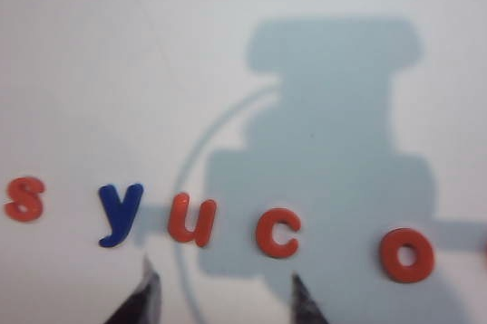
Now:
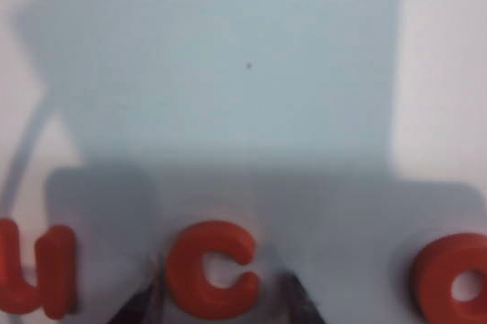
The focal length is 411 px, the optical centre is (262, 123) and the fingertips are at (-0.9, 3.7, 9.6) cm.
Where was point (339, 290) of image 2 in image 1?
[340, 254]
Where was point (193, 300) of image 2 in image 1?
[267, 245]
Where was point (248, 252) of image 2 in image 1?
[297, 226]
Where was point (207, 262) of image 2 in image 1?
[276, 228]
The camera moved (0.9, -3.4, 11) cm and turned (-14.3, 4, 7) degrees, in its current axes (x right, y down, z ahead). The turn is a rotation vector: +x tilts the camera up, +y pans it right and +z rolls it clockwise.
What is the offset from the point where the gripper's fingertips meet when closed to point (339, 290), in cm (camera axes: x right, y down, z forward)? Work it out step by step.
Same point in image 1: (340, 254)
Lens distortion: small
Corrected for the turn = (340, 254) rotated by (14.3, -4, -7) degrees = (316, 139)
Disparity in y = 139 − 290 = -151 px
Pixels from centre = 139 − 123 = 16 px
Depth = (focal length × move down − pixels from centre × move ahead) / disparity = (411 × (-3.4) − 16 × 11) / (-151) = (-1397.4 − 176) / (-151) = -1573.4 / (-151) = 10.4 cm
Right of the camera = (x − centre x) × depth / focal length = (339 − 262) × 10.4 / 411 = 1.9 cm
Down from the camera = (y − centre y) × depth / focal length = (290 − 123) × 10.4 / 411 = 4.2 cm
From the fingertips = (right, down, depth) − fingertips = (1.9, 4.2, 10.4) − (-0.9, 3.7, 9.6) = (2.8, 0.5, 0.8) cm
If I closed now, would that point be between the fingertips? maybe
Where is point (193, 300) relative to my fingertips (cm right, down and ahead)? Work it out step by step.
Same point in image 1: (267, 245)
Lens distortion: small
Corrected for the turn = (267, 245) rotated by (14.3, -4, -7) degrees = (247, 140)
Disparity in y = 140 − 300 = -160 px
Pixels from centre = 140 − 123 = 17 px
Depth = (focal length × move down − pixels from centre × move ahead) / disparity = (411 × (-3.4) − 17 × 11) / (-160) = (-1397.4 − 187) / (-160) = -1584.4 / (-160) = 9.9 cm
Right of the camera = (x − centre x) × depth / focal length = (193 − 262) × 9.9 / 411 = -1.7 cm
Down from the camera = (y − centre y) × depth / focal length = (300 − 123) × 9.9 / 411 = 4.3 cm
From the fingertips = (right, down, depth) − fingertips = (-1.7, 4.3, 9.9) − (-0.9, 3.7, 9.6) = (-0.8, 0.6, 0.3) cm
If I closed now, would that point be between the fingertips? yes
